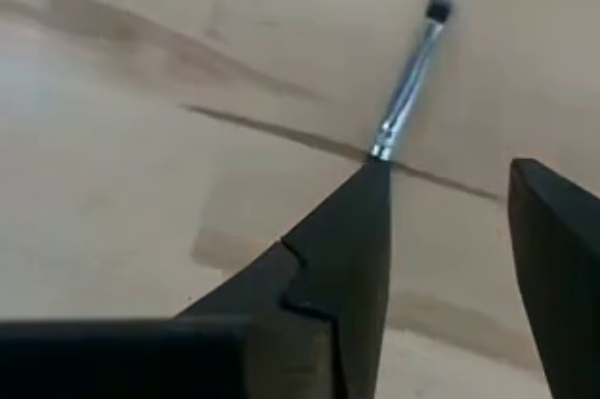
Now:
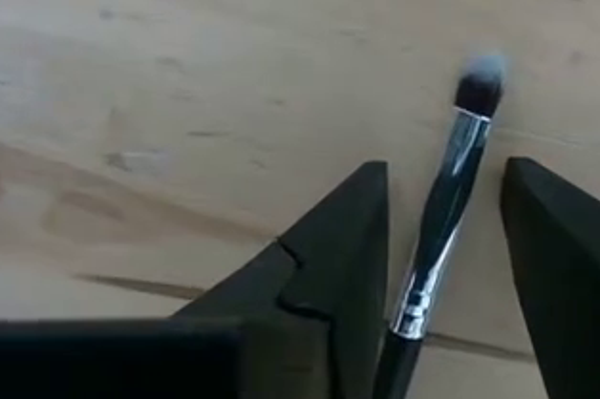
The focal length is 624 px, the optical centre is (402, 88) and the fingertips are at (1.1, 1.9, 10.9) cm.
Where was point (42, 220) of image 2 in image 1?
[163, 68]
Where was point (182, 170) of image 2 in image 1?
[253, 44]
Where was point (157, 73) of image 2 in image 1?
out of view
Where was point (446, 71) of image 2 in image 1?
out of view
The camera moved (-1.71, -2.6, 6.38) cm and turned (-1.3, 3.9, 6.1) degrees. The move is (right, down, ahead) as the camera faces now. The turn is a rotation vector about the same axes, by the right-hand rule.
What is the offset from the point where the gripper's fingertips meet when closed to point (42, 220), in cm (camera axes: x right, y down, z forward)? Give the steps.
In image 1: (163, 68)
Lens distortion: small
Without the rotation = (163, 68) rotated by (1.3, -3.9, -6.1) degrees = (111, 82)
Shift in y = 82 − 220 = -138 px
Pixels from centre = 82 − 88 = -6 px
Depth = (focal length × move down − pixels from centre × move ahead) ÷ shift = (624 × (-2.6) − (-6) × 6.38) ÷ (-138) = (-1622.4 − (-38.28)) ÷ (-138) = -1584.12 ÷ (-138) = 11.5 cm
Right of the camera = (x − centre x) × depth ÷ focal length = (42 − 402) × 11.5 ÷ 624 = -6.6 cm
Down from the camera = (y − centre y) × depth ÷ focal length = (220 − 88) × 11.5 ÷ 624 = 2.4 cm
Offset = (right, down, depth) − fingertips = (-6.6, 2.4, 11.5) − (1.1, 1.9, 10.9) = (-7.7, 0.5, 0.6) cm
Between the fingers? no
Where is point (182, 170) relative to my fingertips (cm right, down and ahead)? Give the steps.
In image 1: (253, 44)
Lens distortion: small
Without the rotation = (253, 44) rotated by (1.3, -3.9, -6.1) degrees = (202, 48)
Shift in y = 48 − 170 = -122 px
Pixels from centre = 48 − 88 = -40 px
Depth = (focal length × move down − pixels from centre × move ahead) ÷ shift = (624 × (-2.6) − (-40) × 6.38) ÷ (-122) = (-1622.4 − (-255.2)) ÷ (-122) = -1367.2 ÷ (-122) = 11.2 cm
Right of the camera = (x − centre x) × depth ÷ focal length = (182 − 402) × 11.2 ÷ 624 = -3.9 cm
Down from the camera = (y − centre y) × depth ÷ focal length = (170 − 88) × 11.2 ÷ 624 = 1.5 cm
Offset = (right, down, depth) − fingertips = (-3.9, 1.5, 11.2) − (1.1, 1.9, 10.9) = (-5.0, -0.4, 0.3) cm
Between the fingers? maybe
